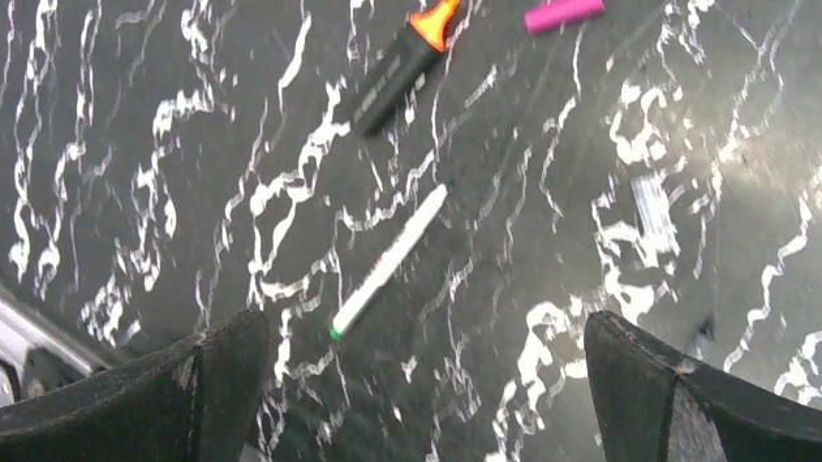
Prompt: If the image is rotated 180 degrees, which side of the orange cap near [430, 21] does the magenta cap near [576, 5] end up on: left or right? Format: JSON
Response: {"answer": "left"}

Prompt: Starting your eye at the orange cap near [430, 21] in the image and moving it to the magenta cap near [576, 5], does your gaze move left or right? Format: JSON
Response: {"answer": "right"}

